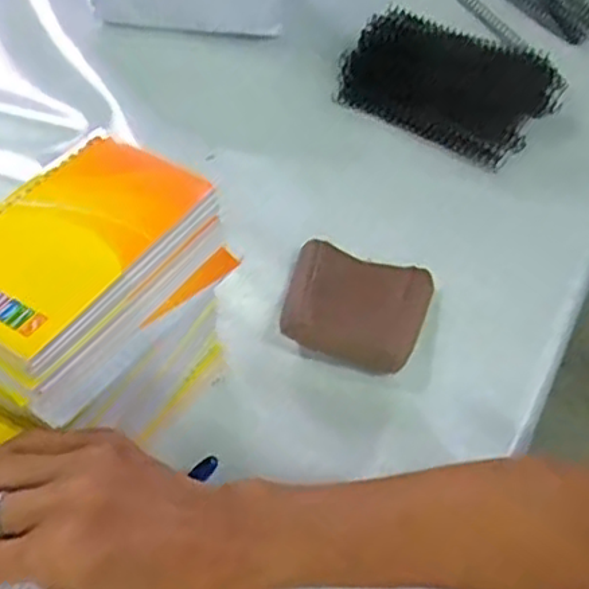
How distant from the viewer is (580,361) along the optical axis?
1725mm

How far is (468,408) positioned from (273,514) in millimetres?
176

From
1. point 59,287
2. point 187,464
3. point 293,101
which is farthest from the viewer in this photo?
point 293,101

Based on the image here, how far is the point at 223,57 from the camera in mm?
698

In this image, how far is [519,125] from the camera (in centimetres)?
65.1

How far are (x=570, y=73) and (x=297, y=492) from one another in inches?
18.97

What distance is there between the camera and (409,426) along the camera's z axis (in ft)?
1.565

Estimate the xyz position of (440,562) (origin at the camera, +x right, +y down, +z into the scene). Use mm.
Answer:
(65, 120, 362)

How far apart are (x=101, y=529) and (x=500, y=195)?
0.422 m

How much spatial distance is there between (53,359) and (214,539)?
0.102 meters

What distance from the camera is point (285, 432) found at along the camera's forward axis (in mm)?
483

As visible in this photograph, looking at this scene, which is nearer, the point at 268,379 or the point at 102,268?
the point at 102,268

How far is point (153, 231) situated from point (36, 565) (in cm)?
15.6

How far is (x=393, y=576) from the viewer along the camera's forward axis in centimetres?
35.7

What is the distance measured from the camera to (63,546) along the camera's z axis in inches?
11.80

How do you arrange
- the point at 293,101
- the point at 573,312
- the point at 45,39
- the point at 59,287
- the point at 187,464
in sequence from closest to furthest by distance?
the point at 59,287 → the point at 187,464 → the point at 573,312 → the point at 293,101 → the point at 45,39

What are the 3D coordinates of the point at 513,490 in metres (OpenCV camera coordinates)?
(0.098, 0.087, 0.363)

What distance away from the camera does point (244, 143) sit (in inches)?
25.38

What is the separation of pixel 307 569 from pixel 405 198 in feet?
1.031

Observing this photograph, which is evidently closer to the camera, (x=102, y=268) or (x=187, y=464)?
(x=102, y=268)

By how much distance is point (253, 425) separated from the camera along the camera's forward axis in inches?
19.06

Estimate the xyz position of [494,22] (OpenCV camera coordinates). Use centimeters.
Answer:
(18.8, -25.7, 75.1)

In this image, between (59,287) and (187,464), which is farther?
(187,464)
